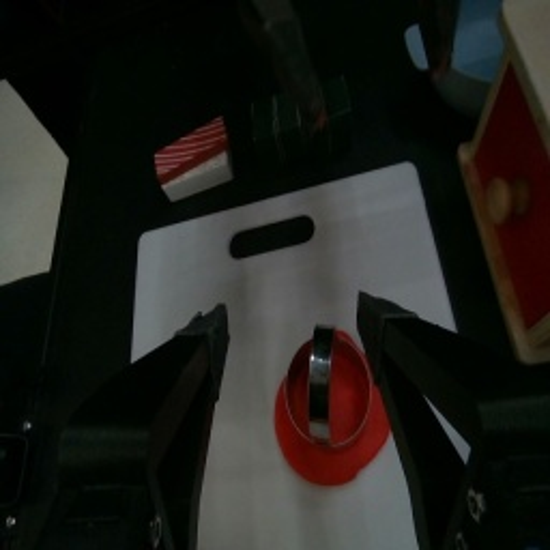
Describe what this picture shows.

In a dimly lit scene, two dark gripper fingers reach over a white cutting board where a round metal cutter with an arched handle rests on a flat red piece of what looks like dough.

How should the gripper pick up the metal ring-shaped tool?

Grip its arched handle and lift straight up.

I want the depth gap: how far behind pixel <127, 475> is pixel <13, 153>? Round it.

1.65 meters

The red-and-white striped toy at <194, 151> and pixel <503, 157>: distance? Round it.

0.27 meters

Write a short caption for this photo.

Robot gripper above a round cutter on red dough

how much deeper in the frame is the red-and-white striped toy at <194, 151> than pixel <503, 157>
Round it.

0.10 meters

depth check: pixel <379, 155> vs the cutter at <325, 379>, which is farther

pixel <379, 155>

